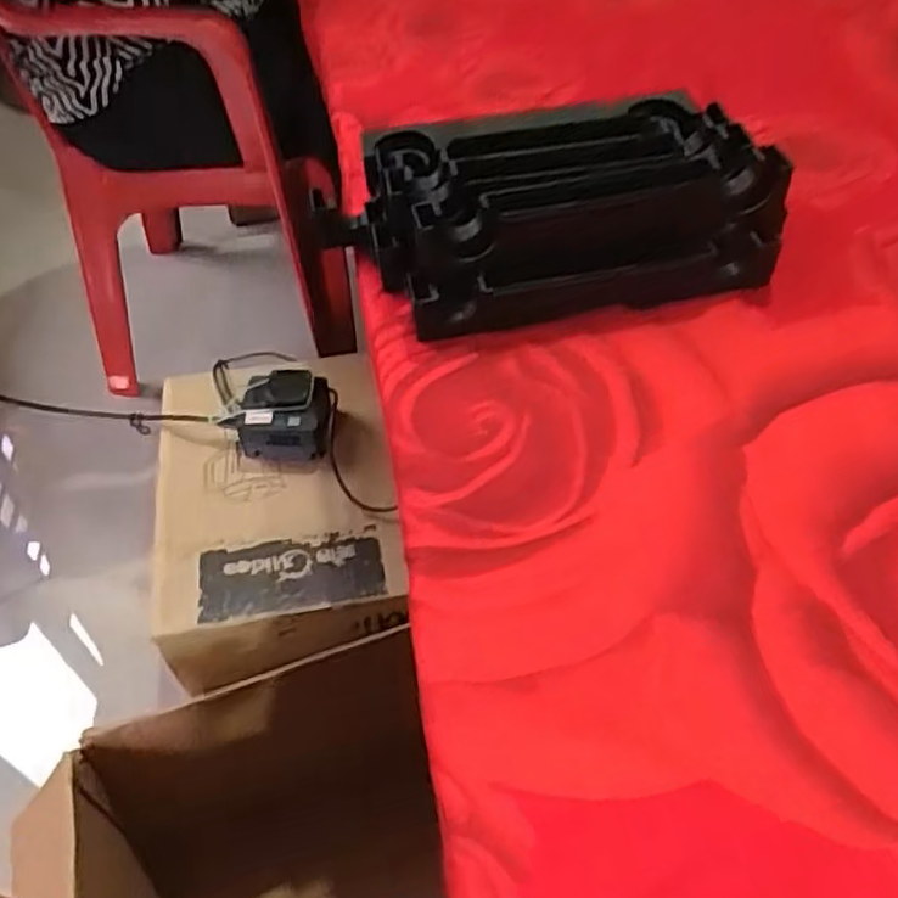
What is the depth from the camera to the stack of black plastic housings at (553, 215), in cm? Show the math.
Edges: (319, 243), (793, 171)
Actual span across the line of sight ≈ 26.8 cm
Span in the image = sqrt((793 - 319)^2 + (243 - 171)^2) = 479 px
Focal length ≈ 830 px
Distance = focal length * actual span / span in the image = 830 * 26.8 / 479 = 46.4 cm
